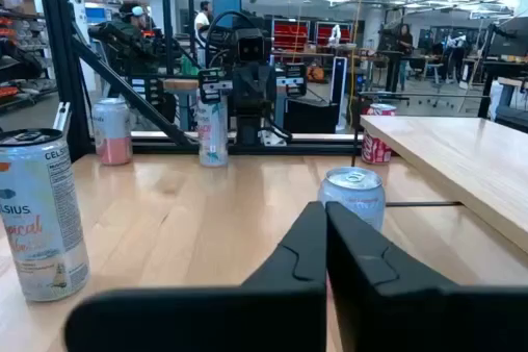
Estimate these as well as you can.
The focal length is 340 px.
Q: how much do we shift the wrist sideways to center the fingers on the canned beverage at pixel 31,175
A: left: 22.1 cm
Q: how far ahead along the gripper direction is the canned beverage at pixel 31,175
A: around 15.7 cm
